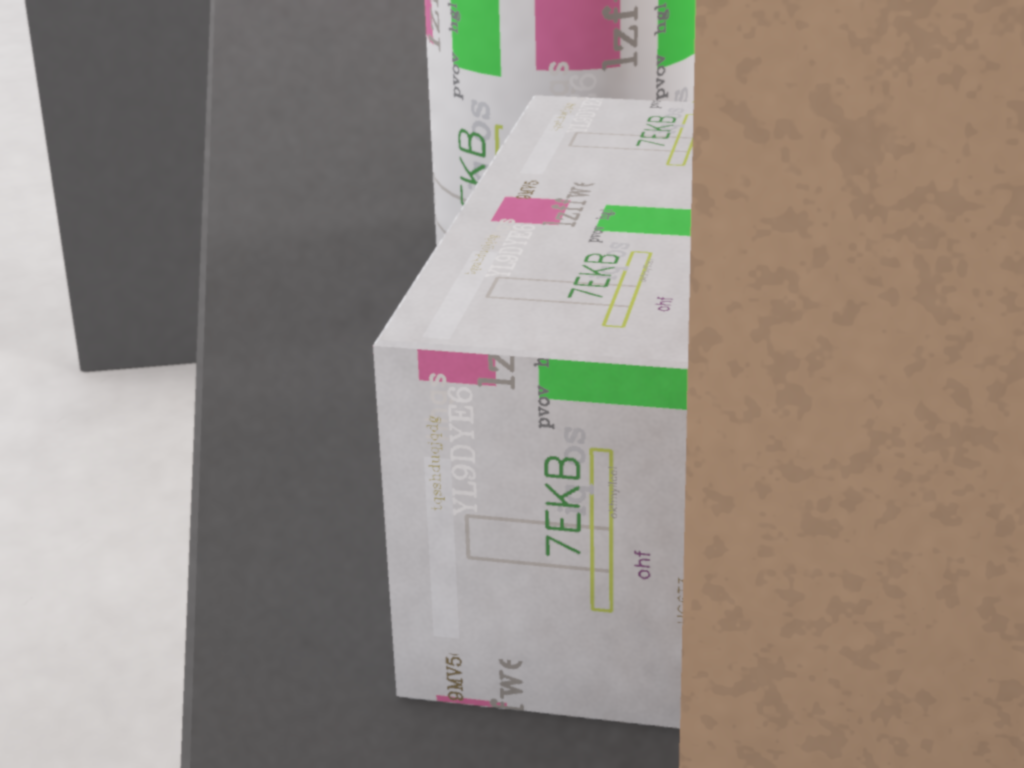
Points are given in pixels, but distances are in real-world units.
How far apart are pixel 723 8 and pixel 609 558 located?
0.13 metres

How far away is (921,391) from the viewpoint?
8.12 inches

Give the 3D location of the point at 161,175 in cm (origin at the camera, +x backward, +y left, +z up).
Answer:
(-175.9, 34.1, 20.3)

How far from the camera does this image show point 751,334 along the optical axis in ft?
0.68

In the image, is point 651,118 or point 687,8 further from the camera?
point 687,8

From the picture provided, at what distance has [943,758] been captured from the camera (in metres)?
0.23

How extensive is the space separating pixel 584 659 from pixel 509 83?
0.18 m

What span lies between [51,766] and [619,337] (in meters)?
1.09

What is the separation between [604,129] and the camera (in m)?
0.39

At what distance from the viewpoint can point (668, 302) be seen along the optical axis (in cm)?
30.8

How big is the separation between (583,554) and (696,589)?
82 millimetres

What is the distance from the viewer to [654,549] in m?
0.30

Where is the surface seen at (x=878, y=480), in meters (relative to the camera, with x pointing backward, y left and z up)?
(-0.213, -0.043, -0.011)

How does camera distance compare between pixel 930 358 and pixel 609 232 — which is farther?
pixel 609 232

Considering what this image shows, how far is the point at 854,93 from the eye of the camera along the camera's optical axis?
0.632ft

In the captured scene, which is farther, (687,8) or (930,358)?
(687,8)

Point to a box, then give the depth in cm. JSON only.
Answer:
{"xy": [547, 424], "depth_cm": 29.7}

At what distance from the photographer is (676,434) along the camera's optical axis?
29.3cm
